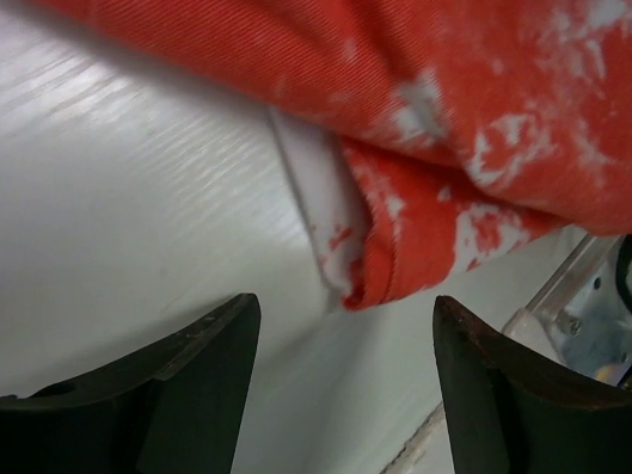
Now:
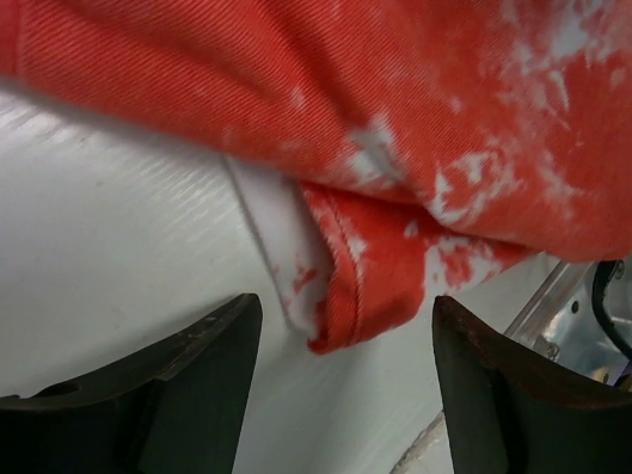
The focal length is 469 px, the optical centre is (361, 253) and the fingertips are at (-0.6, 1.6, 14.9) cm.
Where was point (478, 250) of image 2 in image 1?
[507, 218]
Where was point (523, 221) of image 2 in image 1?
[556, 187]
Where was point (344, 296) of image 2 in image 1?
[380, 252]
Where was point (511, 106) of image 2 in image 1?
[549, 73]
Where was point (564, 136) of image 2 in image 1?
[598, 105]
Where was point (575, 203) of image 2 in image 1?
[606, 172]
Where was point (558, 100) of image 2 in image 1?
[594, 70]
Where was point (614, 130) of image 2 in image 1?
out of view
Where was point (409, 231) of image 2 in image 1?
[442, 195]
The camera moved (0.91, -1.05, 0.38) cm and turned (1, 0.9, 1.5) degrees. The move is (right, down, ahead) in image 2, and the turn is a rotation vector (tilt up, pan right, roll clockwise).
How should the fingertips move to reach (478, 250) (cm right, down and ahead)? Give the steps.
Same point in image 1: (507, 218)
Lens distortion: small
With the camera's turn undone = (507, 218) rotated by (-1, -0.9, -1.5) degrees = (498, 223)
Shift in y = 223 - 250 = -27 px
Pixels from centre = 223 - 253 = -30 px
Depth = (focal length × move down - pixels from centre × move ahead) / shift = (469 × (-1.05) - (-30) × 0.38) / (-27) = (-492.45 - (-11.4)) / (-27) = -481.05 / (-27) = 17.8 cm
Right of the camera = (x - centre x) × depth / focal length = (478 - 361) × 17.8 / 469 = 4.4 cm
Down from the camera = (y - centre y) × depth / focal length = (250 - 253) × 17.8 / 469 = -0.1 cm
From the fingertips = (right, down, depth) - fingertips = (4.4, -0.1, 17.8) - (-0.6, 1.6, 14.9) = (5.0, -1.7, 2.9) cm
Between the fingers? no
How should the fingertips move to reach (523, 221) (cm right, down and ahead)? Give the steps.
Same point in image 1: (556, 187)
Lens distortion: small
With the camera's turn undone = (556, 187) rotated by (-1, -0.9, -1.5) degrees = (545, 191)
Shift in y = 191 - 221 = -30 px
Pixels from centre = 191 - 253 = -62 px
Depth = (focal length × move down - pixels from centre × move ahead) / shift = (469 × (-1.05) - (-62) × 0.38) / (-30) = (-492.45 - (-23.56)) / (-30) = -468.89 / (-30) = 15.6 cm
Right of the camera = (x - centre x) × depth / focal length = (523 - 361) × 15.6 / 469 = 5.4 cm
Down from the camera = (y - centre y) × depth / focal length = (221 - 253) × 15.6 / 469 = -1.1 cm
From the fingertips = (right, down, depth) - fingertips = (5.4, -1.1, 15.6) - (-0.6, 1.6, 14.9) = (6.0, -2.7, 0.7) cm
Between the fingers? no
